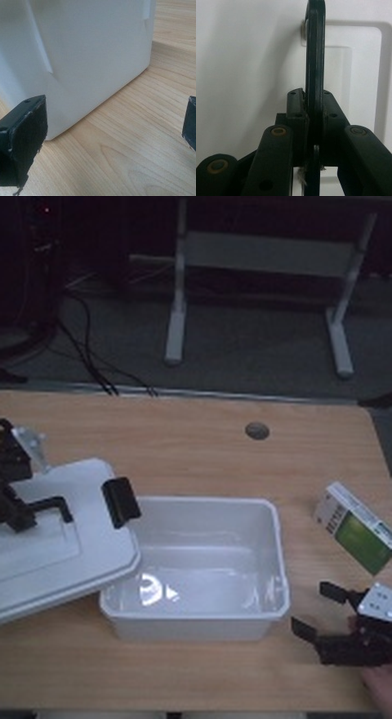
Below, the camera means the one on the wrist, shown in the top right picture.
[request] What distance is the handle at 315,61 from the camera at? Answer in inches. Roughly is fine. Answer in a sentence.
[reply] Along the camera's viewing axis, the handle at 315,61 is 3 in out.
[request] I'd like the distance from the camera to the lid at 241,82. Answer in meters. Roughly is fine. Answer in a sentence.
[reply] Relative to the camera, the lid at 241,82 sits at a depth of 0.16 m.
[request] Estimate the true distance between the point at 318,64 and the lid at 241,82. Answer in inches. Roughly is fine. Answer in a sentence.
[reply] Measured in 3D, the distance from the point at 318,64 to the lid at 241,82 is 4 in.
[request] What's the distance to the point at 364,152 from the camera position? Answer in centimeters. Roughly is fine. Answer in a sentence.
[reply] The point at 364,152 is at a depth of 6 cm.
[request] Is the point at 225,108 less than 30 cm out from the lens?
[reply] Yes.
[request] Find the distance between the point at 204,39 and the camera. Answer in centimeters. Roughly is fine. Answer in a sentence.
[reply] The point at 204,39 has a depth from the camera of 15 cm.
